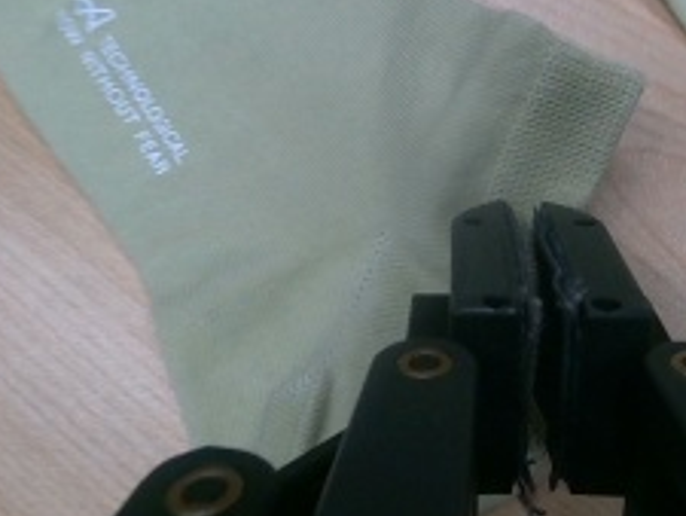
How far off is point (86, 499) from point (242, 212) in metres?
0.053

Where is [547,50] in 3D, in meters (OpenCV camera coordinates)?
(0.032, -0.032, 0.099)

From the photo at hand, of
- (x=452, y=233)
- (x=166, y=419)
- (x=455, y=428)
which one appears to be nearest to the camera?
(x=455, y=428)

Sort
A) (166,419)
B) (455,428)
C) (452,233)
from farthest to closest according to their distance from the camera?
1. (166,419)
2. (452,233)
3. (455,428)

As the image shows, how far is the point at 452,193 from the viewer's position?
0.331 feet

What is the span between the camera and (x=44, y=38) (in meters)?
0.140

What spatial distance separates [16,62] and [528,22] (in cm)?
9.9

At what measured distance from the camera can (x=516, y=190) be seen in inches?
3.96

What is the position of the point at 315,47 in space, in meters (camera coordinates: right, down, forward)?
(-0.005, -0.041, 0.130)

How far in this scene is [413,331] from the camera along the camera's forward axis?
0.273 feet

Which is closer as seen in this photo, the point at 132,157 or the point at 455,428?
the point at 455,428

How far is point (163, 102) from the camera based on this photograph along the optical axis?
133 millimetres

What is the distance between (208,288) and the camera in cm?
10.3

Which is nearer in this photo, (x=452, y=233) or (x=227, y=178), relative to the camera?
(x=452, y=233)

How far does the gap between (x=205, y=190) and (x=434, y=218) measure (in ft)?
0.148

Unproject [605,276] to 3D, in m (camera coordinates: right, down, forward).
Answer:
(0.032, 0.002, 0.078)

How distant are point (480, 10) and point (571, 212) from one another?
5.2 centimetres

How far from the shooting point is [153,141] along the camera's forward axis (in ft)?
0.429

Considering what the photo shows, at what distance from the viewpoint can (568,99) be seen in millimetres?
97

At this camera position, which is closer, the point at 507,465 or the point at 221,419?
the point at 507,465

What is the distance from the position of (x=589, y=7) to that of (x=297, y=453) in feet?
0.319

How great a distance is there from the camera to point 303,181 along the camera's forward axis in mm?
122
